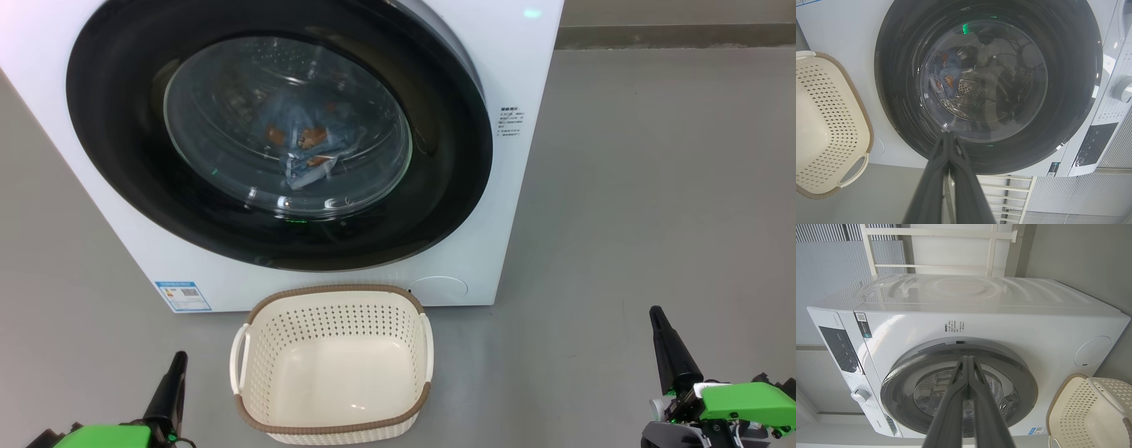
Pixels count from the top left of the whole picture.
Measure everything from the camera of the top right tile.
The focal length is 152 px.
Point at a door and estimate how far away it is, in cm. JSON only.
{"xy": [894, 93], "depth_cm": 34.2}
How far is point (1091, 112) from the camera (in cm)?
32.9
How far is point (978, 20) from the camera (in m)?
0.29
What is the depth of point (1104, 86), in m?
0.30
